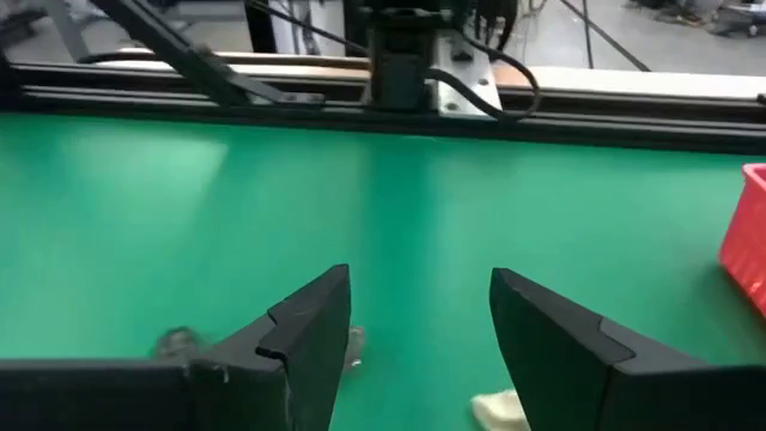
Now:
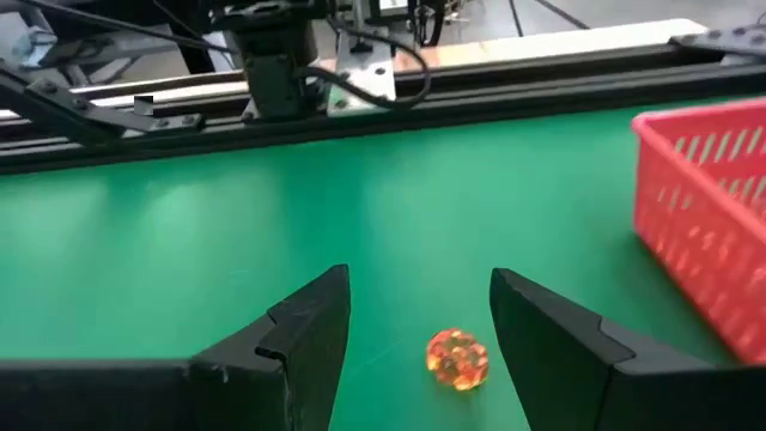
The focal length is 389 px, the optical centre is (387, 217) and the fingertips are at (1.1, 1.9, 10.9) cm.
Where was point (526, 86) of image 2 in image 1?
[626, 119]
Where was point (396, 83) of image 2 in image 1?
[500, 95]
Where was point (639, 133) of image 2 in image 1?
[748, 177]
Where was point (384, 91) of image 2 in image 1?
[492, 101]
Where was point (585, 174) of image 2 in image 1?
[673, 206]
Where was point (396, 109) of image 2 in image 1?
[502, 120]
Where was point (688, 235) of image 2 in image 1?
out of view
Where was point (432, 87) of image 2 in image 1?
[539, 106]
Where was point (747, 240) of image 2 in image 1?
out of view
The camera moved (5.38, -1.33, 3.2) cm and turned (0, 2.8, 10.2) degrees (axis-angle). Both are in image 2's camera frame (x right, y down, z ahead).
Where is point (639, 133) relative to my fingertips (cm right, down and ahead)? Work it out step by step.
Same point in image 1: (748, 177)
Lens distortion: small
Without the rotation = (748, 177) rotated by (0, -2.8, -10.2) degrees = (702, 120)
Parallax in x = 702 - 639 = 63 px
Pixels from centre = 702 - 387 = 315 px
Depth = (focal length × move right - pixels from centre × move ahead) / parallax = (389 × 5.38 - 315 × 3.2) / 63 = (2092.82 - 1008) / 63 = 1084.82 / 63 = 17.2 cm
Right of the camera = (x - centre x) × depth / focal length = (639 - 387) × 17.2 / 389 = 11.1 cm
Down from the camera = (y - centre y) × depth / focal length = (133 - 217) × 17.2 / 389 = -3.7 cm
From the fingertips = (right, down, depth) - fingertips = (11.1, -3.7, 17.2) - (1.1, 1.9, 10.9) = (10.0, -5.6, 6.3) cm
Is that point where the fingertips would close? no
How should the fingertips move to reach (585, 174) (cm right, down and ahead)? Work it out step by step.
Same point in image 1: (673, 206)
Lens distortion: small
Without the rotation = (673, 206) rotated by (0, -2.8, -10.2) degrees = (639, 159)
Parallax in x = 639 - 585 = 54 px
Pixels from centre = 639 - 387 = 252 px
Depth = (focal length × move right - pixels from centre × move ahead) / parallax = (389 × 5.38 - 252 × 3.2) / 54 = (2092.82 - 806.4) / 54 = 1286.42 / 54 = 23.8 cm
Right of the camera = (x - centre x) × depth / focal length = (585 - 387) × 23.8 / 389 = 12.1 cm
Down from the camera = (y - centre y) × depth / focal length = (174 - 217) × 23.8 / 389 = -2.6 cm
From the fingertips = (right, down, depth) - fingertips = (12.1, -2.6, 23.8) - (1.1, 1.9, 10.9) = (11.0, -4.5, 12.9) cm
Is that point where the fingertips would close? no
